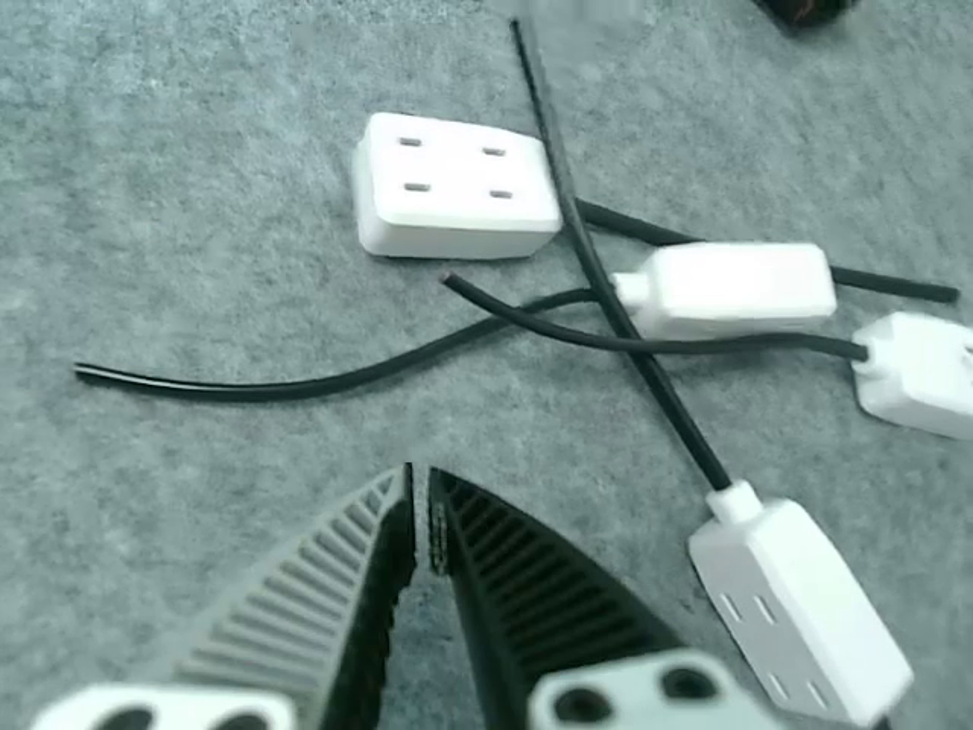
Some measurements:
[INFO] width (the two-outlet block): 32 millimeters.
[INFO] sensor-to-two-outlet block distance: 160 millimeters.
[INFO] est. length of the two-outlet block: 50 millimeters.
